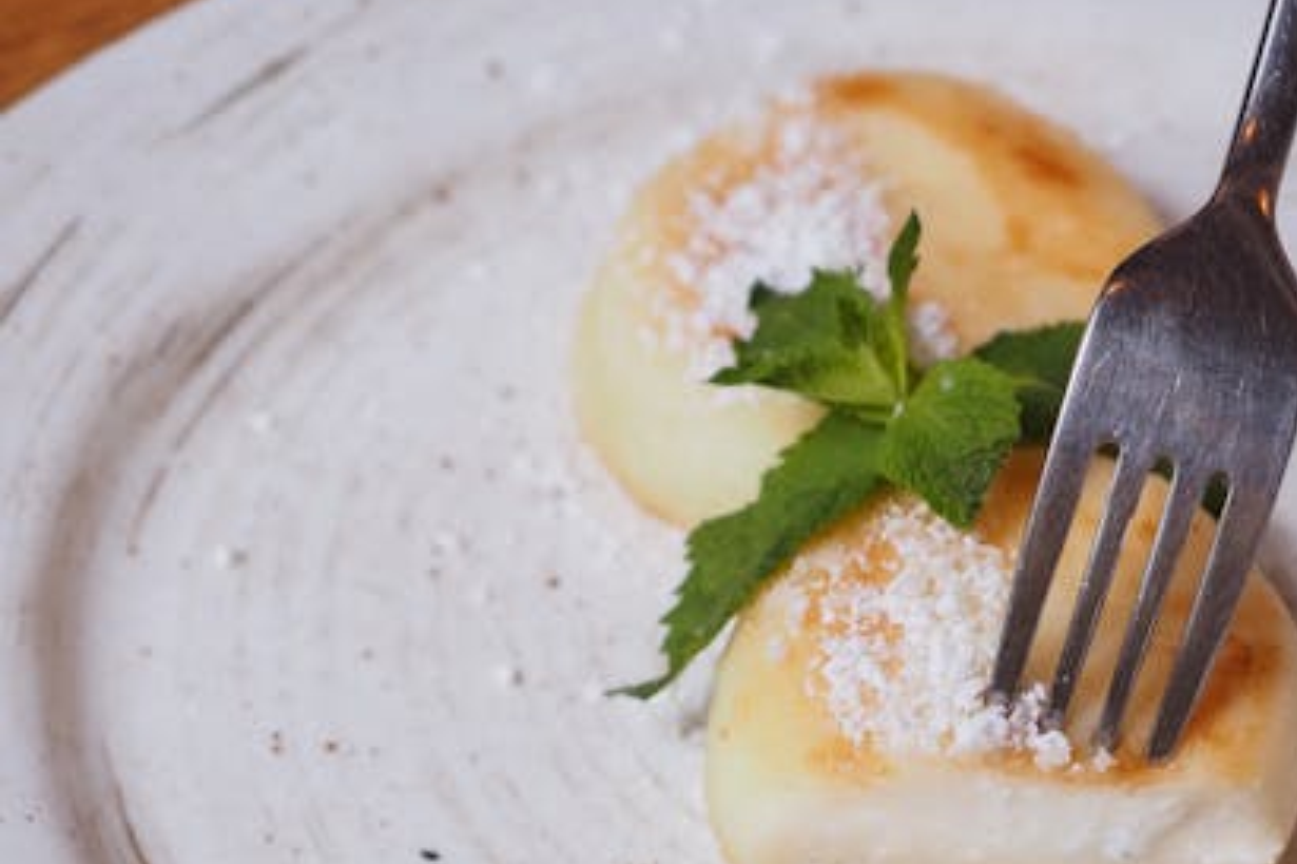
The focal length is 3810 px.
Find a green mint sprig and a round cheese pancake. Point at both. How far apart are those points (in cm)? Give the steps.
Green mint sprig: at (862, 432), depth ≈ 45.2 cm
Round cheese pancake: at (972, 776), depth ≈ 42.5 cm
Difference in the image plane ≈ 4.2 cm
Depth difference = 45.2 - 42.5 = 2.7 cm
Distance = sqrt(difference in the image plane^2 + depth difference^2) = sqrt(4.2^2 + 2.7^2) = 5.0 cm
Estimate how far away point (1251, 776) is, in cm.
42.5
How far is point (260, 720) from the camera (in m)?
0.460
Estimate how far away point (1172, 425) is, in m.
0.428
